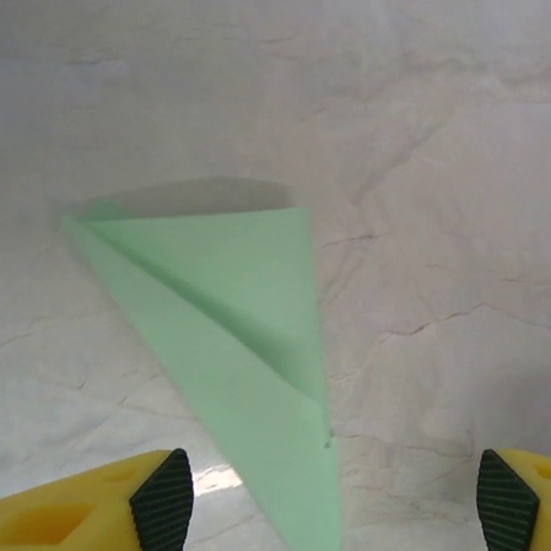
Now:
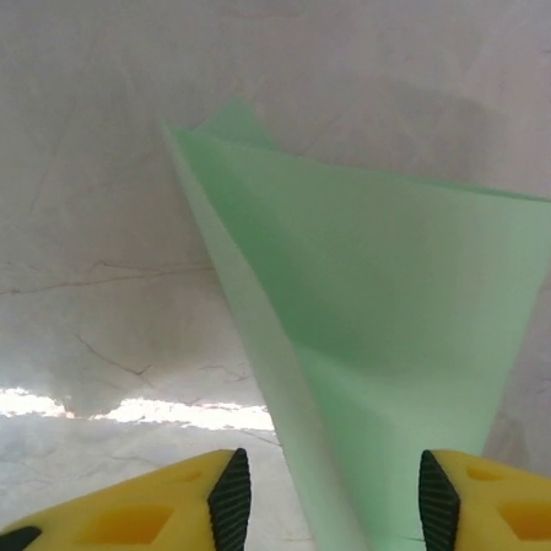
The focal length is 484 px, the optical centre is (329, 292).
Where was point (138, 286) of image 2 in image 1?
[65, 329]
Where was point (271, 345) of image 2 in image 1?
[168, 349]
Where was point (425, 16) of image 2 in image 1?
[211, 119]
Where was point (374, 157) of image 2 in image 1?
[204, 211]
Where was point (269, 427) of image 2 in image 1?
[183, 408]
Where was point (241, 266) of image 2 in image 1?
[132, 301]
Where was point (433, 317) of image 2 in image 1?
[280, 305]
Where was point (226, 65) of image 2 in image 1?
[89, 179]
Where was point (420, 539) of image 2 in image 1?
[326, 471]
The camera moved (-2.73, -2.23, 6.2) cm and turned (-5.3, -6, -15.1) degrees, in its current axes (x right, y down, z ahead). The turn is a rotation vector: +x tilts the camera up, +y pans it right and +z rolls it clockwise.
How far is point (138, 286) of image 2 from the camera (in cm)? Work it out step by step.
Match in image 1: (65, 329)
Lens distortion: small
With the camera's turn undone = (65, 329) rotated by (5.3, 6, 15.1) degrees = (131, 224)
Parallax in y = 224 − 286 = -62 px
Pixels from centre = 224 − 292 = -68 px
Depth = (focal length × move down − pixels from centre × move ahead) / parallax = (484 × (-2.23) − (-68) × 6.2) / (-62) = (-1079.32 − (-421.6)) / (-62) = -657.72 / (-62) = 10.6 cm
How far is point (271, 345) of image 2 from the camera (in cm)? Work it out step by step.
Match in image 1: (168, 349)
Lens distortion: small
With the camera's turn undone = (168, 349) rotated by (5.3, 6, 15.1) degrees = (219, 268)
Parallax in y = 268 − 345 = -77 px
Pixels from centre = 268 − 292 = -24 px
Depth = (focal length × move down − pixels from centre × move ahead) / parallax = (484 × (-2.23) − (-24) × 6.2) / (-77) = (-1079.32 − (-148.8)) / (-77) = -930.52 / (-77) = 12.1 cm
